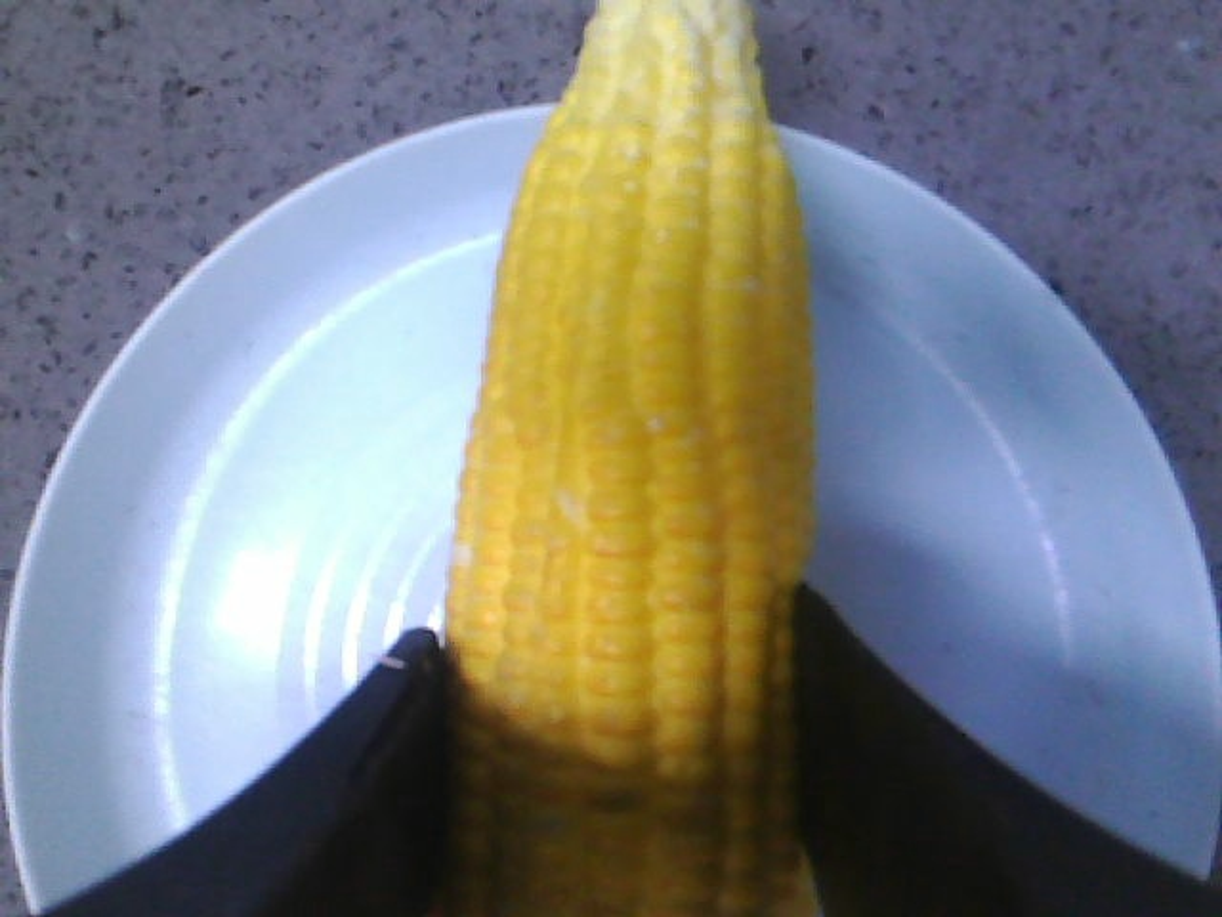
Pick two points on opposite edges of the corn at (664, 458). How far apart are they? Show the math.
True size ~ 4.3 cm
Opposite edges: (466, 458), (814, 458)
Size in pixels = 814 - 466 = 348 px
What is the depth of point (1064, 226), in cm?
16.6
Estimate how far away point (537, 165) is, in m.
0.13
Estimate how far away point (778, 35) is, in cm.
17.3
